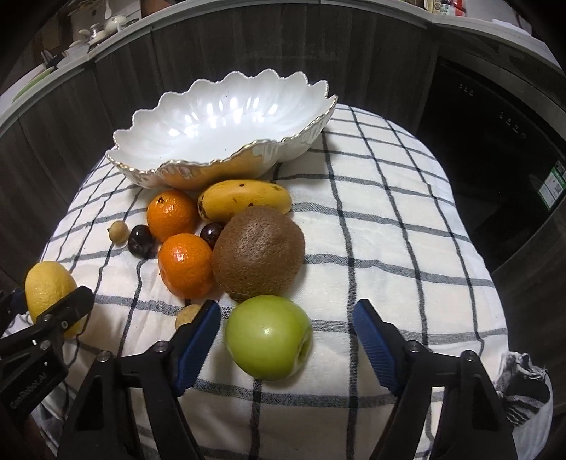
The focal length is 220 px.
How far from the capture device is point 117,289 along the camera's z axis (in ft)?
0.496

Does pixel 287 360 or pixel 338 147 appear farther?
pixel 338 147

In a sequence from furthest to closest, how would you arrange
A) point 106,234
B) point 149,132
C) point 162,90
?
point 162,90, point 149,132, point 106,234

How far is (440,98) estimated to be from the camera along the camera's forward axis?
0.454 m

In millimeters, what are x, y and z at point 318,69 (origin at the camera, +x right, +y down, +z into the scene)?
(109, -586, 562)

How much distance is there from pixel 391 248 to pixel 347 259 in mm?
43

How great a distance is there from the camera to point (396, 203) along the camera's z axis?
204 millimetres

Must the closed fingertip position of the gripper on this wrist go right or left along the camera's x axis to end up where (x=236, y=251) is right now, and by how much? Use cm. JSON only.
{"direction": "left", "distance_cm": 3.0}

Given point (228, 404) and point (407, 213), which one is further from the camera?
point (407, 213)

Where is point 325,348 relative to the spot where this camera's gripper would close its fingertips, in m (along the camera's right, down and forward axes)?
(0.025, 0.033, 0.002)

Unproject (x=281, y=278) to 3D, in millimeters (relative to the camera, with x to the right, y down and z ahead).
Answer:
(-3, 21, 129)

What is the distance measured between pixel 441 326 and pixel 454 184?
55.2cm

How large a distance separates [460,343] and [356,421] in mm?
103

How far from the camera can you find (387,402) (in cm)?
10.6

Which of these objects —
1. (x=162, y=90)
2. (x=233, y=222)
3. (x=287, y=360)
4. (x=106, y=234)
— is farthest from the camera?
(x=162, y=90)

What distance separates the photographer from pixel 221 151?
24.7 centimetres

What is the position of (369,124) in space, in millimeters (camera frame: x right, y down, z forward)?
(138, -199, 307)

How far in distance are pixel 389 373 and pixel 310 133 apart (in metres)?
0.179

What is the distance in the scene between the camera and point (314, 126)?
0.164m

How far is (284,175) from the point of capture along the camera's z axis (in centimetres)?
22.7

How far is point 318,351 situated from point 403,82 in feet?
2.788

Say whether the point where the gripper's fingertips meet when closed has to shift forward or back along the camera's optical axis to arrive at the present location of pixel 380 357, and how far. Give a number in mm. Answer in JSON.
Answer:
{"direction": "back", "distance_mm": 60}

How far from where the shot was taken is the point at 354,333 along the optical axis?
0.136m

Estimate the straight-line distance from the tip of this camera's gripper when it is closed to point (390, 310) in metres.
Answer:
0.078

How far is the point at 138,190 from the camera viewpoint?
0.225m

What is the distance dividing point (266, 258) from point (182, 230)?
0.299ft

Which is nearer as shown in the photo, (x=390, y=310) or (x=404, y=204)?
(x=390, y=310)
